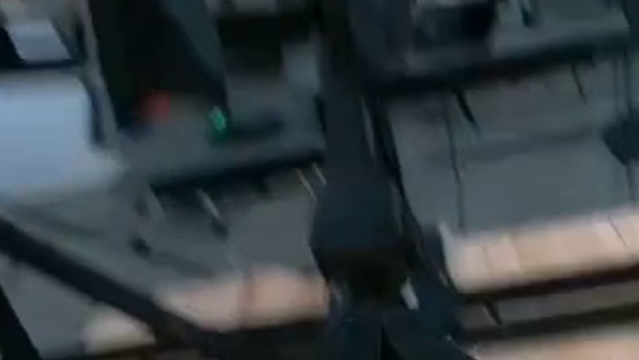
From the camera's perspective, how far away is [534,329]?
0.542m

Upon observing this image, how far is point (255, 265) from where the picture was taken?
244.5cm

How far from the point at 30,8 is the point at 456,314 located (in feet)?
1.475

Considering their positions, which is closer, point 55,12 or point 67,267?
point 55,12

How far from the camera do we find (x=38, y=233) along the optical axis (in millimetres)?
560

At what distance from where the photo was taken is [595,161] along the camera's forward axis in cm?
252.9

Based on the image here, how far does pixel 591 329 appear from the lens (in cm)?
53.2

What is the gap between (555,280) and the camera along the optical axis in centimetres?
58.6

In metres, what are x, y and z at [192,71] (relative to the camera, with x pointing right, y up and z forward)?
(-0.033, 0.028, 0.165)

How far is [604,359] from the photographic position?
502mm

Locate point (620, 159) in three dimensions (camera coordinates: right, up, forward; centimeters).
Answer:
(119.1, 7.9, 249.8)

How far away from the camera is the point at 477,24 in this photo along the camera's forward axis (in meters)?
0.244

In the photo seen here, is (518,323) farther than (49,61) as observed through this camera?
Yes

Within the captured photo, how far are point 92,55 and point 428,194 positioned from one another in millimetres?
2433

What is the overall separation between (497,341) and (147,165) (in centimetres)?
66.6

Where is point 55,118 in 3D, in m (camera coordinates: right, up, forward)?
(-1.331, 0.307, 3.212)

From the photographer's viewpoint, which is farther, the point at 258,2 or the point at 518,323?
the point at 518,323

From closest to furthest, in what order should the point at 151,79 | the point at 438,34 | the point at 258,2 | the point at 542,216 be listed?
the point at 151,79 < the point at 258,2 < the point at 438,34 < the point at 542,216

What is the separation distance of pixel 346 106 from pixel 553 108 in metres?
2.800

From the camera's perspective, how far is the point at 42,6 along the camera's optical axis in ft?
0.689

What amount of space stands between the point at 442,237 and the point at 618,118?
226.0cm

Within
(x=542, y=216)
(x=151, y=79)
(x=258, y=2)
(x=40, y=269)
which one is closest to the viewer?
(x=151, y=79)

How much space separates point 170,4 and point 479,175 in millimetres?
2591
